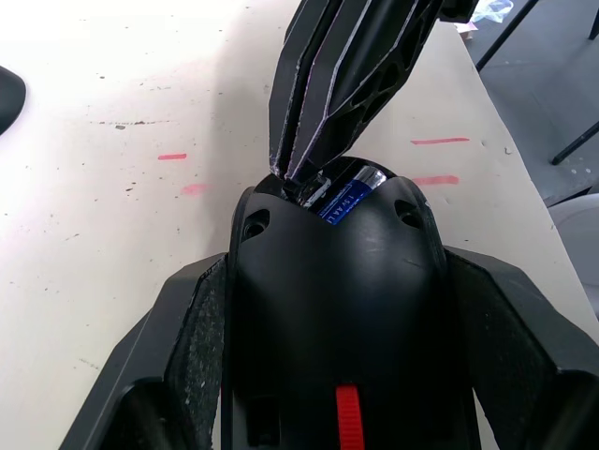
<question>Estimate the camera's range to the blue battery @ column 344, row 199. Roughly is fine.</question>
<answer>10 cm from the camera.</answer>
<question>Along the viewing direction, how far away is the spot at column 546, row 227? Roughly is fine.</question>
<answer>That's 12 cm.</answer>
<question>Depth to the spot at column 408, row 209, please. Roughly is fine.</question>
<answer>Maybe 10 cm.</answer>
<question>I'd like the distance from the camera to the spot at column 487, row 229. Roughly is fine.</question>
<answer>Approximately 12 cm.</answer>
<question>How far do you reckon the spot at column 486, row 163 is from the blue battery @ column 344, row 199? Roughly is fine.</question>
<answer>About 7 cm.</answer>
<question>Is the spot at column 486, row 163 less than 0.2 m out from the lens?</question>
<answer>yes</answer>
